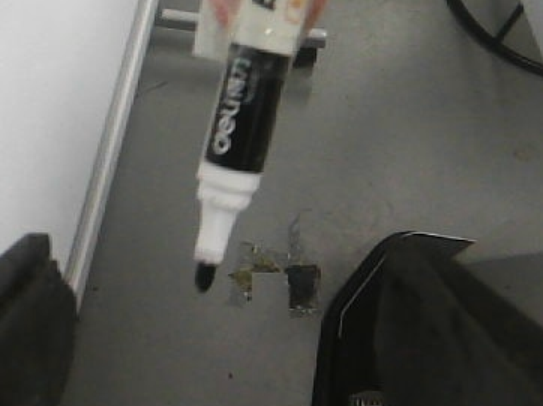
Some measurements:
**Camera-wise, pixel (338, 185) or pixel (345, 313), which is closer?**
Pixel (345, 313).

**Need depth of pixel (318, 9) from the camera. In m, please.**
Around 0.18 m.

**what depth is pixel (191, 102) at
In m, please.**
Around 1.25 m.

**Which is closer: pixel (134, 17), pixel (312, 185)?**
Pixel (134, 17).

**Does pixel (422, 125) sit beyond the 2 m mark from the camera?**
No.

